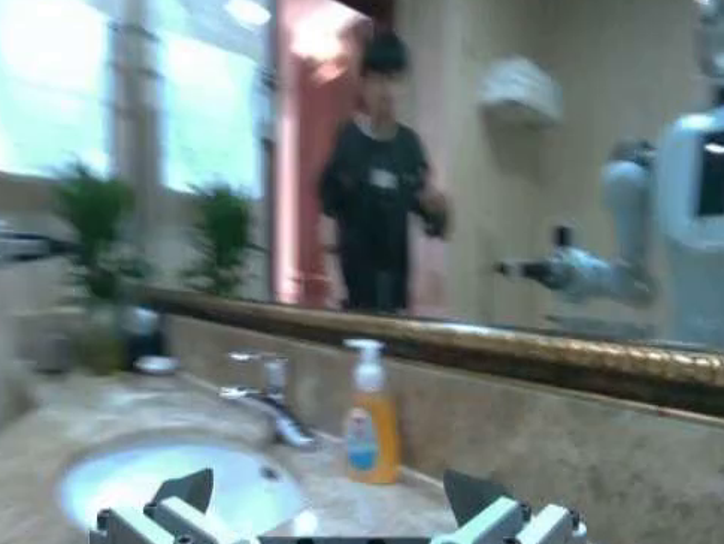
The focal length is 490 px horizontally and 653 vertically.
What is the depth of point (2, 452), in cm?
81.0
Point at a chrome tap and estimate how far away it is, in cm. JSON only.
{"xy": [288, 423], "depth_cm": 87.2}
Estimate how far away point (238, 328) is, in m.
1.218
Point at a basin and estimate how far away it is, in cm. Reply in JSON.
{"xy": [258, 495], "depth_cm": 72.3}
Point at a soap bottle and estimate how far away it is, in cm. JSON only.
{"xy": [370, 438], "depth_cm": 72.2}
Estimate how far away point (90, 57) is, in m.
1.584
